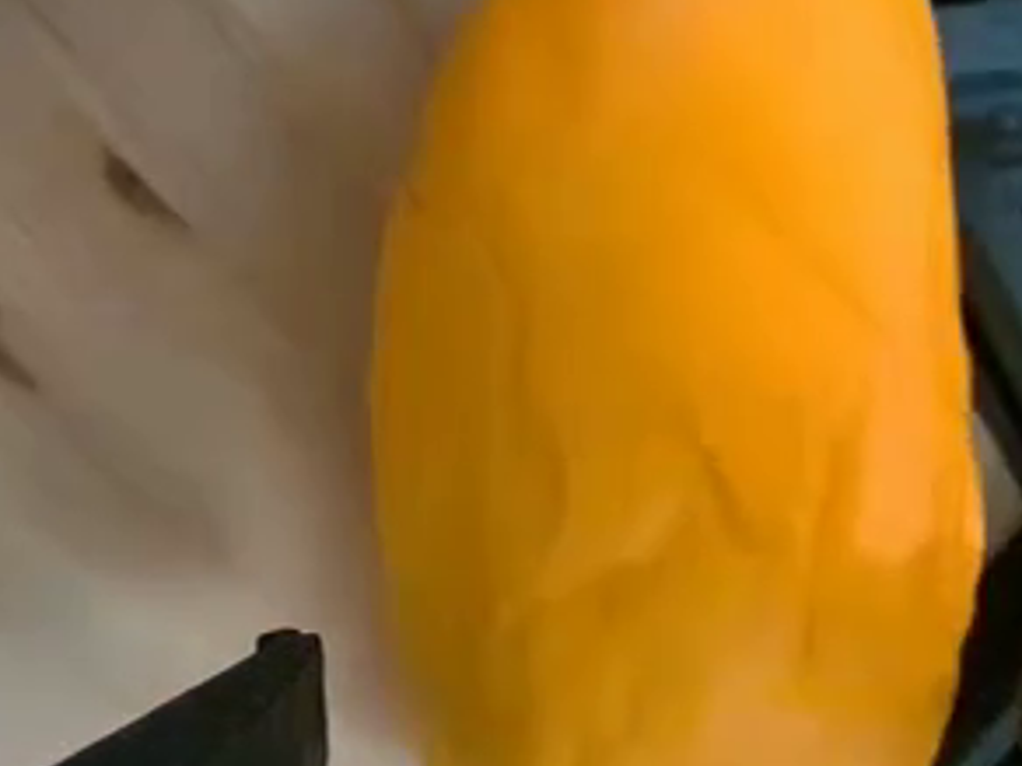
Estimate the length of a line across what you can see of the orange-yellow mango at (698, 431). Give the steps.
Real size ≈ 5.5 cm
Opposite edges: (372, 461), (971, 407)
Apparent size = sqrt((971 - 372)^2 + (461 - 407)^2) = 601 px
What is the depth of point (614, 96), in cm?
8.5
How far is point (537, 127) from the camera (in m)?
0.09
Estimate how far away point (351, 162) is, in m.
0.12
